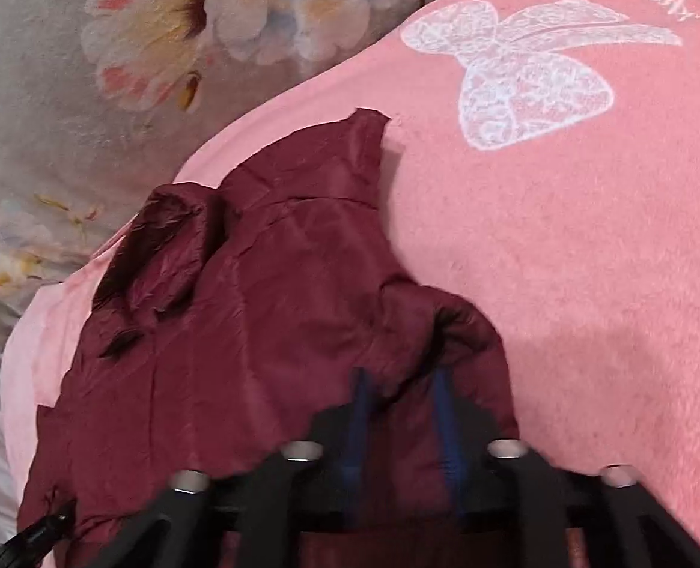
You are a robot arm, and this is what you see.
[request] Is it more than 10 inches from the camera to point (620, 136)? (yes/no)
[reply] no
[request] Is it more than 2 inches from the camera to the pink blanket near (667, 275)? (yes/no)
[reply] yes
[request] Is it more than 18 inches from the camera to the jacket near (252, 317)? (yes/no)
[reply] no
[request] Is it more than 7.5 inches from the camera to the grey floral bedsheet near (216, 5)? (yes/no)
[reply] yes
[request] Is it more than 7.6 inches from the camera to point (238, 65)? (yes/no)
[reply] yes
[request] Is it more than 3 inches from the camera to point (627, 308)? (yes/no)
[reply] yes
